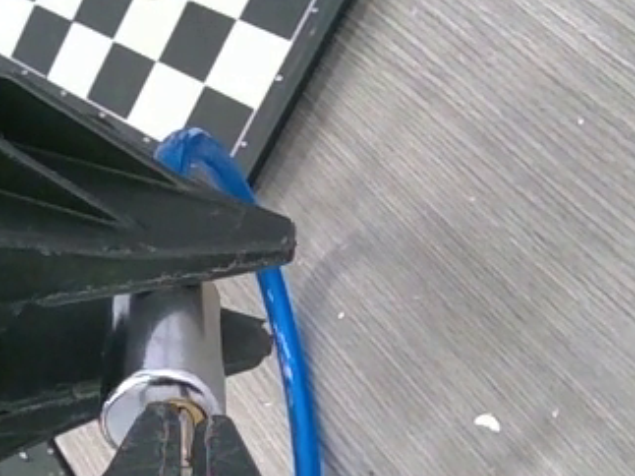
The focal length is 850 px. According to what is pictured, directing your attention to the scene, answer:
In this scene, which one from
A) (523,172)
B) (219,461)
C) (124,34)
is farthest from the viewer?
(124,34)

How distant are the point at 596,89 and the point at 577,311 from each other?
0.093m

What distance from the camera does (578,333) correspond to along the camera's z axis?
1.178 feet

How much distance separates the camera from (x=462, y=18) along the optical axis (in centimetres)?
41.0

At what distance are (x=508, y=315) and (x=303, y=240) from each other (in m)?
0.105

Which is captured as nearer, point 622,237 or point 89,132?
point 89,132

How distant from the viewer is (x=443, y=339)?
1.250ft

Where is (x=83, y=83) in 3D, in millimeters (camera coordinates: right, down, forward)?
(-132, -86, 476)

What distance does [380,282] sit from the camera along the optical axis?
1.309ft

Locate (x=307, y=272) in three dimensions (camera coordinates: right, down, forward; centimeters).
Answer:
(-0.6, 1.7, 41.6)

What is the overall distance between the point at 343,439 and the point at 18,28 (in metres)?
0.314

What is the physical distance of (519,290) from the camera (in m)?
0.373

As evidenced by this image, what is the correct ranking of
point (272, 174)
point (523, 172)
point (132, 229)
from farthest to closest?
point (272, 174)
point (523, 172)
point (132, 229)

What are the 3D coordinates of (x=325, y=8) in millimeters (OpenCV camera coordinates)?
(2, -107, 418)

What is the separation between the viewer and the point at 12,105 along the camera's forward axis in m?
0.189

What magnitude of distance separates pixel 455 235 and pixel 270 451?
0.133 metres

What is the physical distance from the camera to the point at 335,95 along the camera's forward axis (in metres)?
0.430

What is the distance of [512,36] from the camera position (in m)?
0.399

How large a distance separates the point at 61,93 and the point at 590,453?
33.4 cm

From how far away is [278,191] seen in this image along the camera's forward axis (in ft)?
1.417

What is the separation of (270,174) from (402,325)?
0.105 metres

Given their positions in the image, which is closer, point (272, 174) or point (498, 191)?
point (498, 191)

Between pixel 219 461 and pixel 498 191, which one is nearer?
pixel 219 461
